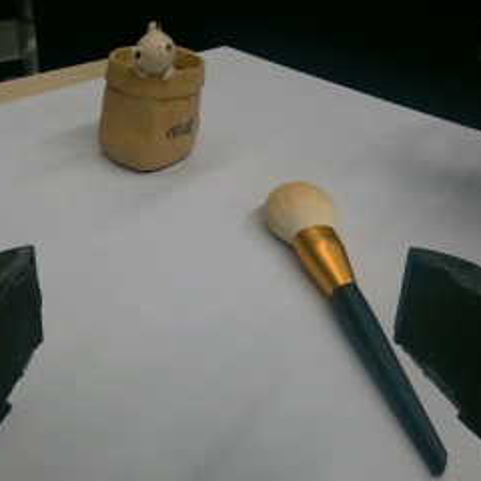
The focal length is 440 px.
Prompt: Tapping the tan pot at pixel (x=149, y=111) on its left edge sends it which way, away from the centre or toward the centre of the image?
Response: toward the centre

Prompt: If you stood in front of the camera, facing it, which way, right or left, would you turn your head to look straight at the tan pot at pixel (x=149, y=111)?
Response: right

